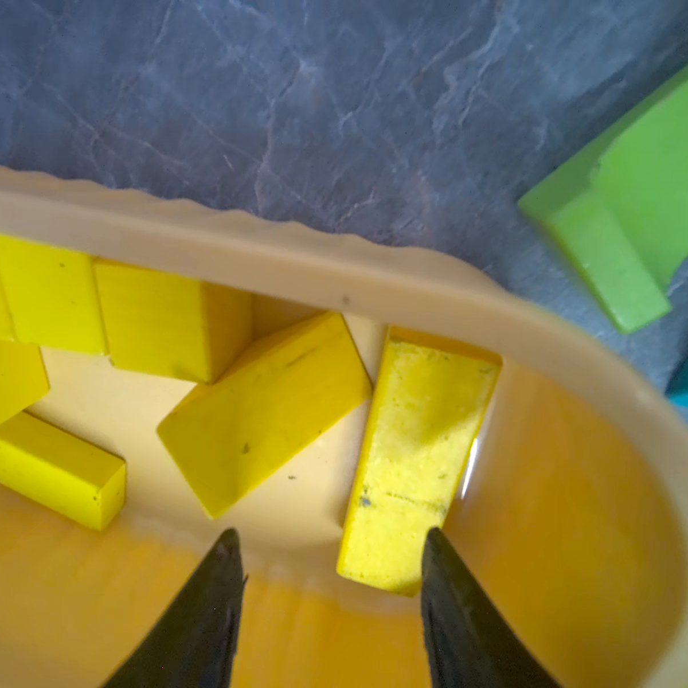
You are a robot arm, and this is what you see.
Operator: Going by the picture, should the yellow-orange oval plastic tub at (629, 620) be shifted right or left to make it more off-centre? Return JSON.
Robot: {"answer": "right"}
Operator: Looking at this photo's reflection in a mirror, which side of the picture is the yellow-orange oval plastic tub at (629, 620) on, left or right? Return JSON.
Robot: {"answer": "left"}
